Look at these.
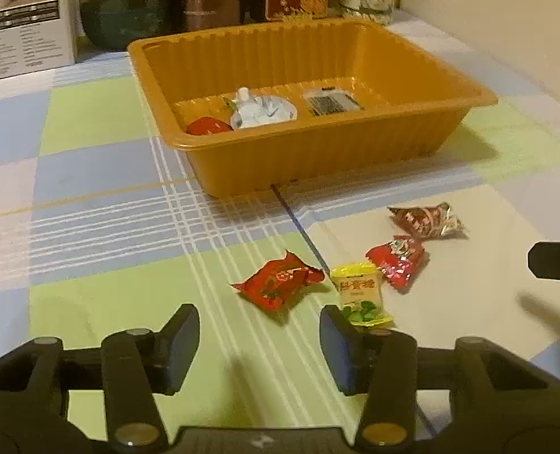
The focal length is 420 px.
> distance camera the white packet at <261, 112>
Roughly 12.6 in from the viewpoint.
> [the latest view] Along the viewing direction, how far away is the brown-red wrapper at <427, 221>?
The depth is 10.4 in.
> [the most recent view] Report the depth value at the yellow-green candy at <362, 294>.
Depth: 8.9 in.
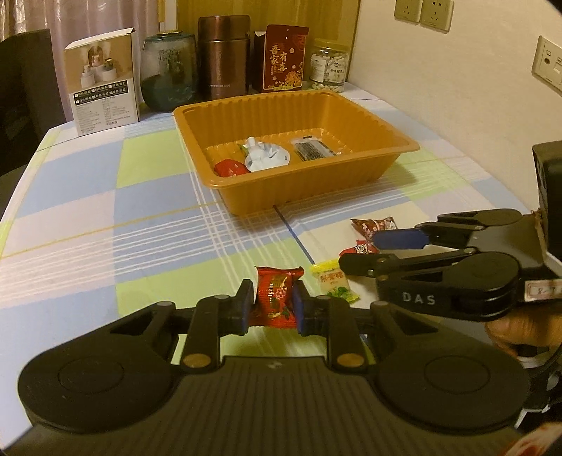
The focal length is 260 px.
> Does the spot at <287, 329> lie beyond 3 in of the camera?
Yes.
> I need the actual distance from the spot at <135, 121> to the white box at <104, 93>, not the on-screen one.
They're about 3.5 in apart.
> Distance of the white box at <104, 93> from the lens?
14.1 in from the camera.
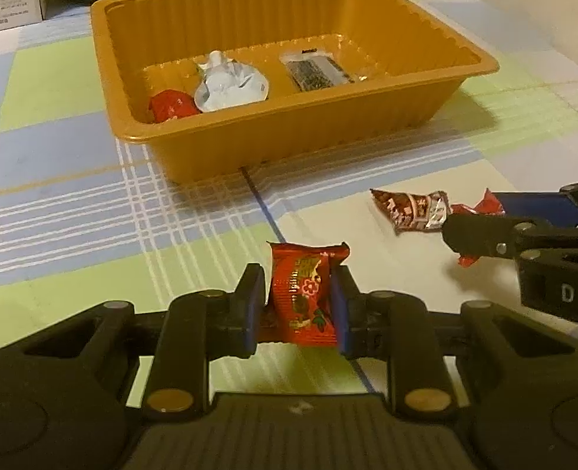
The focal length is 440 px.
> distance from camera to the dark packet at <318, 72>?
Looks like 12.8 in.
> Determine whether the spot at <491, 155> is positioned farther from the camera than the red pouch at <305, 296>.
Yes.
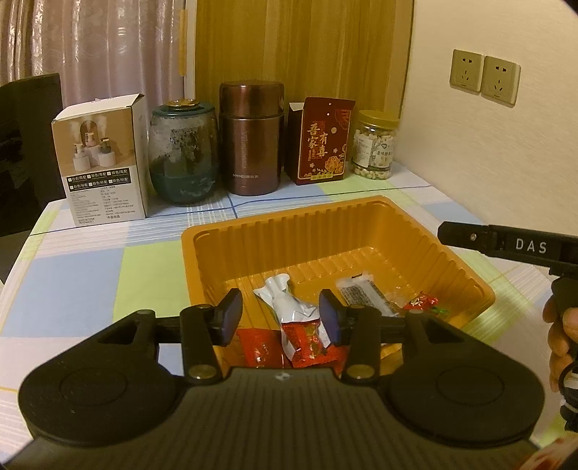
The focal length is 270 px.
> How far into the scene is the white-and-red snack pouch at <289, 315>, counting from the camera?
The white-and-red snack pouch at <289, 315> sits about 9.1 in away.
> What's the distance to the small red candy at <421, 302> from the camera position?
9.7 in, roughly.
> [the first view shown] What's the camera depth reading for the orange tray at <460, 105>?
Roughly 11.5 in.
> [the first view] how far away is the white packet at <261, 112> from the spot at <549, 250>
Approximately 8.9 in.
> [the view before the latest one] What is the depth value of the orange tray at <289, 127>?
It's 10.1 in away.
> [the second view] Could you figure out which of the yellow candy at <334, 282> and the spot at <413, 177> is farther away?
Farther: the spot at <413, 177>
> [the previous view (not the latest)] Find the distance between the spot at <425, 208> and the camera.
That's 10.0 in.
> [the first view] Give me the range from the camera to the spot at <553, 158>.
Somewhere near 14.6 in.
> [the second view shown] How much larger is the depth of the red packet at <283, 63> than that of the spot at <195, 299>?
12.4 in.
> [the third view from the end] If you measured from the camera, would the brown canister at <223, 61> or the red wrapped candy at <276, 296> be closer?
The red wrapped candy.
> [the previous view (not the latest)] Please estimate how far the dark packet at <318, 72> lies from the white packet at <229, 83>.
3.0 in or so.
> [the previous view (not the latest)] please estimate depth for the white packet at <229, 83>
The white packet at <229, 83> sits about 11.4 in away.
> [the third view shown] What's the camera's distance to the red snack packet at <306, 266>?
6.0 in or so.
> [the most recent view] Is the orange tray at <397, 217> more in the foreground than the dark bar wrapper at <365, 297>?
No.
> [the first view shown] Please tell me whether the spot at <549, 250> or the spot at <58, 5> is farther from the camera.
My answer is the spot at <58, 5>.
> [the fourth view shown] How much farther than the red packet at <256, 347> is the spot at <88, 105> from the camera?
Looks like 3.9 in.
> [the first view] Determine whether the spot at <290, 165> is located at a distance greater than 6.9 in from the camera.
Yes.
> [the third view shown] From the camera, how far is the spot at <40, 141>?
The camera is 11.2 in from the spot at <40, 141>.
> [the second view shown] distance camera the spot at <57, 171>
About 12.1 in.
